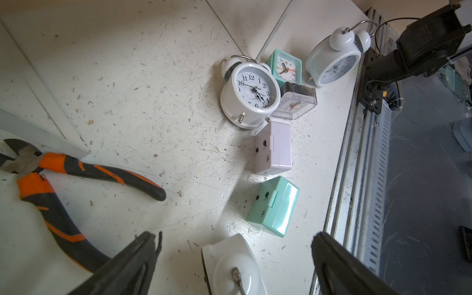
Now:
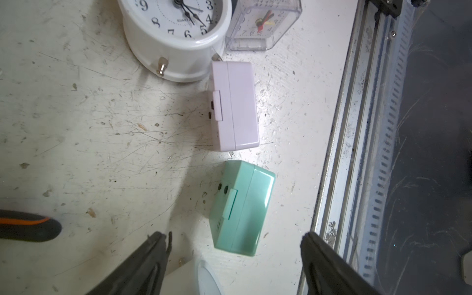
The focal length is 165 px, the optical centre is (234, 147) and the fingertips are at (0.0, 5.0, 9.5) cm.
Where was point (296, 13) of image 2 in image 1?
[313, 104]
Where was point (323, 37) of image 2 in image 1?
[328, 118]
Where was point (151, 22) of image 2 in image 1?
[242, 97]
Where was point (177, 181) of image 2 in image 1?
[230, 188]
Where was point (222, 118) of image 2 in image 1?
[273, 149]
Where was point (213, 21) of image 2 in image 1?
[269, 101]
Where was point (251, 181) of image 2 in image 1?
[285, 189]
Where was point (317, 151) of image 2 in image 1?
[324, 192]
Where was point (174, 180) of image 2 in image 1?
[228, 186]
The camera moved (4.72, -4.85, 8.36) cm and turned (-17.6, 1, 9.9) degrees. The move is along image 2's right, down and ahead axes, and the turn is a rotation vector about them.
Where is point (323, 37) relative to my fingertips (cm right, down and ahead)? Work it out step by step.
Same point in image 1: (328, 118)
Lens distortion: small
Without the rotation = (328, 118) rotated by (17.6, -1, -9.9) degrees = (324, 43)
Shift in y = 43 − 37 = 6 px, too small to triangulate
Depth ≈ 22.4 cm
Right of the camera ≈ 12.1 cm
Down from the camera ≈ -14.1 cm
From the fingertips = (right, down, depth) − fingertips = (12.1, -14.1, 22.4) − (0.0, 5.0, 9.5) = (12.1, -19.1, 12.9) cm
If I closed now, would that point be between the fingertips? no
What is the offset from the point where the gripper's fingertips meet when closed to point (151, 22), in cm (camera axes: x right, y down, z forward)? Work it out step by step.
Same point in image 1: (242, 97)
Lens distortion: small
Without the rotation = (242, 97) rotated by (17.6, -1, -9.9) degrees = (225, 34)
Shift in x = 225 − 151 = 74 px
Pixels from centre = 225 − 234 = -9 px
Depth = (focal length × move right − pixels from centre × move ahead) ÷ shift = (165 × 4.72 − (-9) × 8.36) ÷ 74 = (778.8 − (-75.24)) ÷ 74 = 854.04 ÷ 74 = 11.5 cm
Right of the camera ≈ -5.8 cm
Down from the camera ≈ -8.2 cm
From the fingertips = (right, down, depth) − fingertips = (-5.8, -8.2, 11.5) − (0.0, 5.0, 9.5) = (-5.8, -13.2, 2.0) cm
If I closed now, would that point be between the fingertips? no
